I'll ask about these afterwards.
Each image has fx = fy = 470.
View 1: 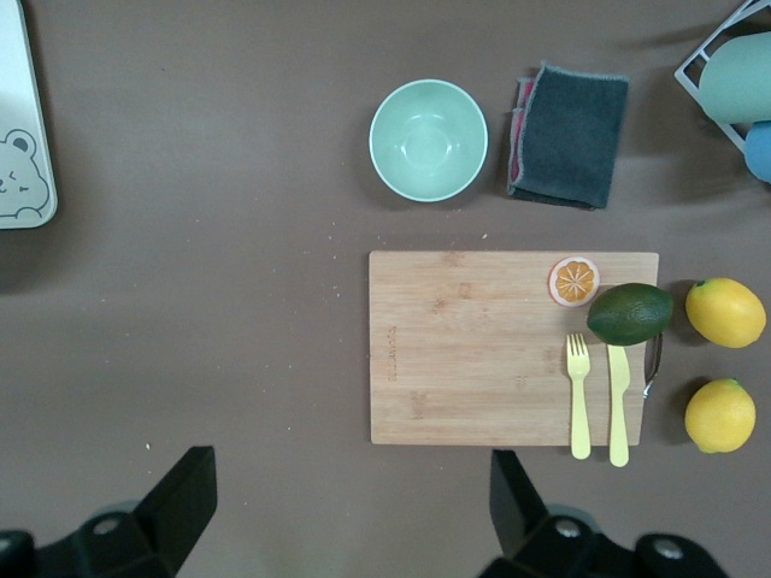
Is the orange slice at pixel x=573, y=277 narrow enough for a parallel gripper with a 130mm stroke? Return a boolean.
true
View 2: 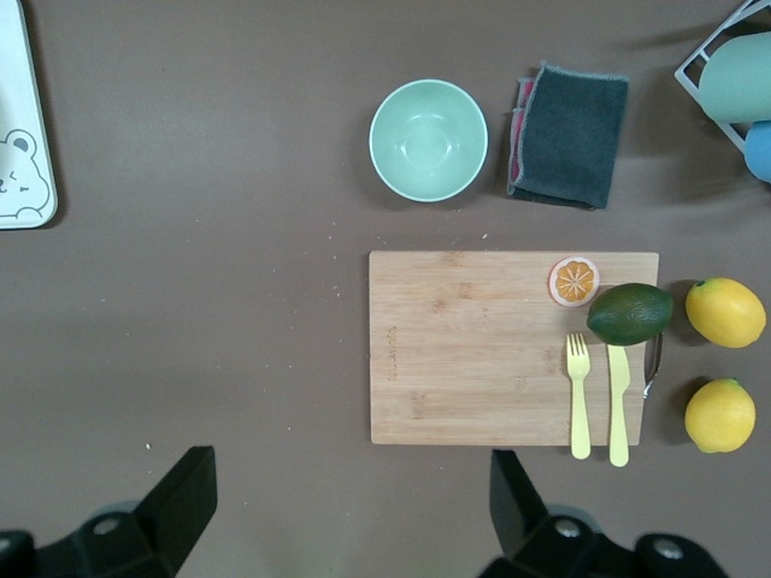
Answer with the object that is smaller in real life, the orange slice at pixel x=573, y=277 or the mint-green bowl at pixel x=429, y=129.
orange slice
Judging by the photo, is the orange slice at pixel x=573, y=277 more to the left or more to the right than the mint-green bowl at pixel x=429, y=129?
right
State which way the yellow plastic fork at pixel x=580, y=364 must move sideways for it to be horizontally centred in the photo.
left
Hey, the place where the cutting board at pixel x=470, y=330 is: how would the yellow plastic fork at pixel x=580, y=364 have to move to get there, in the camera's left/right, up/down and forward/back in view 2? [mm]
126 to the left / 38 up / 8 forward
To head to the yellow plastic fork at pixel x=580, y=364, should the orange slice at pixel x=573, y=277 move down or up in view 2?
down
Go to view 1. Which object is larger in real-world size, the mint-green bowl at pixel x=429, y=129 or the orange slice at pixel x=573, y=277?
mint-green bowl
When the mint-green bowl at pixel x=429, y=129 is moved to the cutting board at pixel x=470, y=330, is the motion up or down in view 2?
down
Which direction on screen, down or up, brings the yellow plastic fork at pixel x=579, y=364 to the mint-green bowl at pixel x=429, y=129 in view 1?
up
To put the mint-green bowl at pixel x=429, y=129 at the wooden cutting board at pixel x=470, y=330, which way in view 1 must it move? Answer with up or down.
down
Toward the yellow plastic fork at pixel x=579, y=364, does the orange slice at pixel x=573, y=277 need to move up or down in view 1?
down
